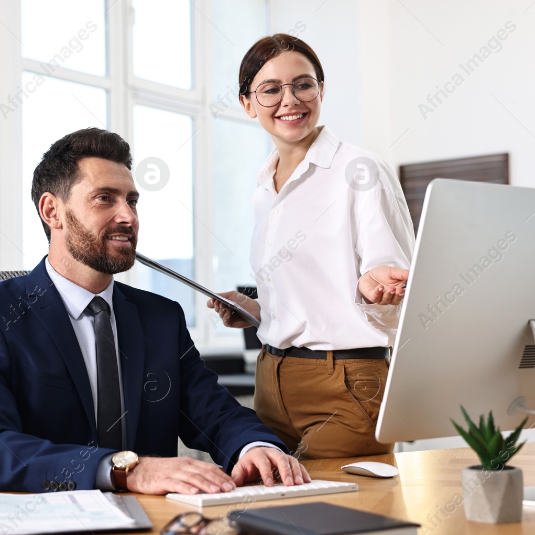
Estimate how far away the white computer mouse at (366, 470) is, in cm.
135.4
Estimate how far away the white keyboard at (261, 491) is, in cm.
115.3
